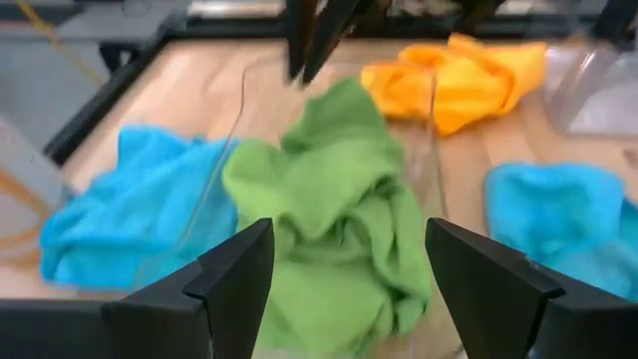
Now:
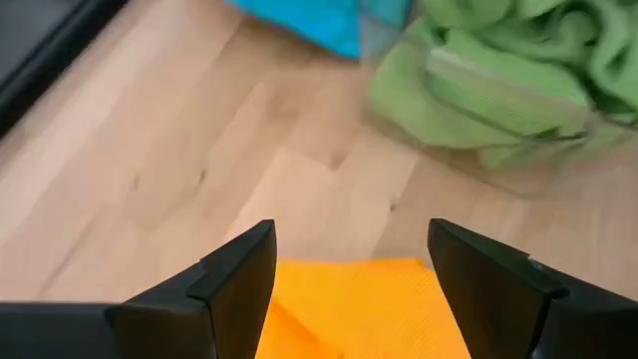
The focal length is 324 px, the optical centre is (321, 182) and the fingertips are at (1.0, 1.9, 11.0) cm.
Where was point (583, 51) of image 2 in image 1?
[367, 248]
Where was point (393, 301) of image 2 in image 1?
out of view
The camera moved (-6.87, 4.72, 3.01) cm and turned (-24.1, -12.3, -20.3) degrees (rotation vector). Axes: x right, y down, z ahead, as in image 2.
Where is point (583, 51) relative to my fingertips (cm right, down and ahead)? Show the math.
Same point in image 1: (367, 248)
Lens distortion: small
Without the rotation = (367, 248) rotated by (24.1, 12.3, 20.3) degrees = (438, 137)
Shift in x = 438 − 583 = -145 px
Pixels from centre = 438 − 321 = 117 px
Depth = (focal length × move right − pixels from centre × move ahead) / shift = (324 × (-6.87) − 117 × 3.01) / (-145) = (-2225.88 − 352.17) / (-145) = -2578.05 / (-145) = 17.8 cm
Right of the camera ≈ 14.6 cm
Down from the camera ≈ -7.3 cm
From the fingertips = (right, down, depth) − fingertips = (14.6, -7.3, 17.8) − (1.0, 1.9, 11.0) = (13.6, -9.2, 6.8) cm
Is that point where the fingertips would close? no
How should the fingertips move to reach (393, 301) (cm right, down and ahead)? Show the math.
Same point in image 1: out of view, so can't triangulate
Depth ≈ 18.8 cm
Right of the camera = (x − centre x) × depth / focal length = (393 − 321) × 18.8 / 324 = 4.2 cm
Down from the camera = (y − centre y) × depth / focal length = (301 − 182) × 18.8 / 324 = 6.9 cm
From the fingertips = (right, down, depth) − fingertips = (4.2, 6.9, 18.8) − (1.0, 1.9, 11.0) = (3.2, 5.0, 7.8) cm
Is that point where the fingertips would close? no
